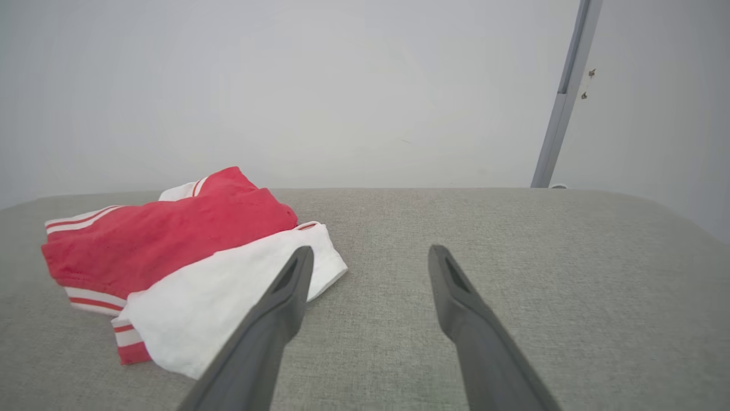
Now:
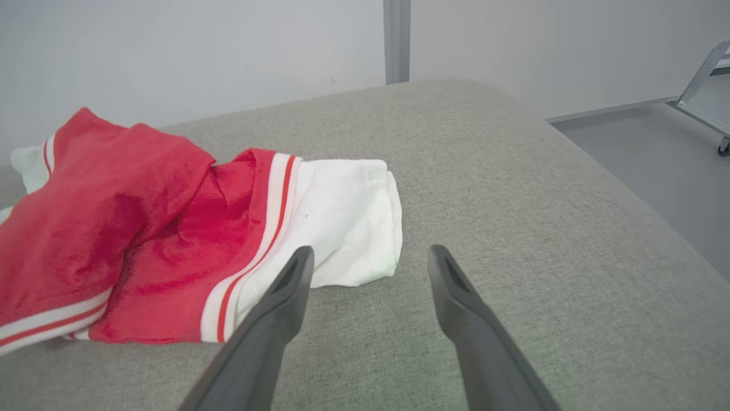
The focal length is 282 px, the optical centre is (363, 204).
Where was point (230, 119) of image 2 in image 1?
[400, 195]
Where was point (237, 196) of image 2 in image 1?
hidden
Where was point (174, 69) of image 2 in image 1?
[342, 139]
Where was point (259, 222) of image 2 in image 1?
hidden
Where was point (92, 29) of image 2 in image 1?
[294, 97]
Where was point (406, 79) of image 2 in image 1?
[547, 181]
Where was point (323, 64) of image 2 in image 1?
[472, 156]
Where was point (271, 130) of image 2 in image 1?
[447, 216]
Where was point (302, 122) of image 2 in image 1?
[478, 214]
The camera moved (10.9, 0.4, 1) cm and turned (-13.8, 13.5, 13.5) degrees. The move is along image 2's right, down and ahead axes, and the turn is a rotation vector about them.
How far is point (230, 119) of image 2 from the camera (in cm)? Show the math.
In image 1: (400, 195)
Lens distortion: small
Without the rotation = (400, 195) rotated by (13.8, -13.5, -13.5) degrees = (322, 125)
Shift in x = 322 - 230 = 92 px
Pixels from centre = 322 - 363 = -41 px
Depth = (focal length * move right - pixels from centre * move ahead) / shift = (282 * 10.9 - (-41) * 1) / 92 = (3073.8 - (-41)) / 92 = 3114.8 / 92 = 33.9 cm
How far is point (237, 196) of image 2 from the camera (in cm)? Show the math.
In image 1: hidden, so can't triangulate
Depth by eye ≈ 18.5 cm
